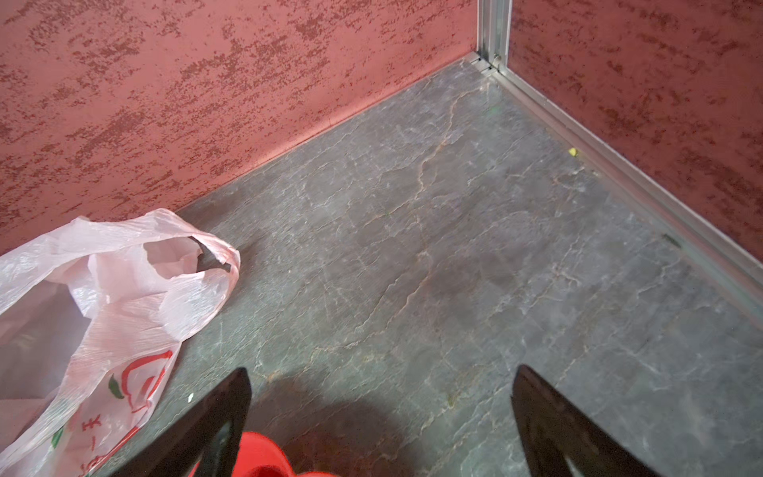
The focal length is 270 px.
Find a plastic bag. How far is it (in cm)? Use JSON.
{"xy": [103, 289], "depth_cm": 26.3}
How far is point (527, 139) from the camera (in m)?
0.293
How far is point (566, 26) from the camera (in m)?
0.303
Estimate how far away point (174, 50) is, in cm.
31.2
